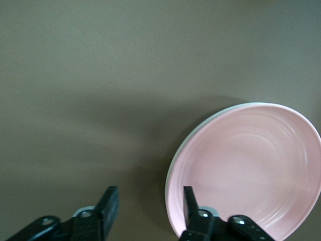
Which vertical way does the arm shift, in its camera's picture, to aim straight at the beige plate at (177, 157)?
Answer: Up
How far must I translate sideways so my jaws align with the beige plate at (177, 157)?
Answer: 1.1 inches to the right
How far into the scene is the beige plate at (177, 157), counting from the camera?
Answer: 8.4 inches
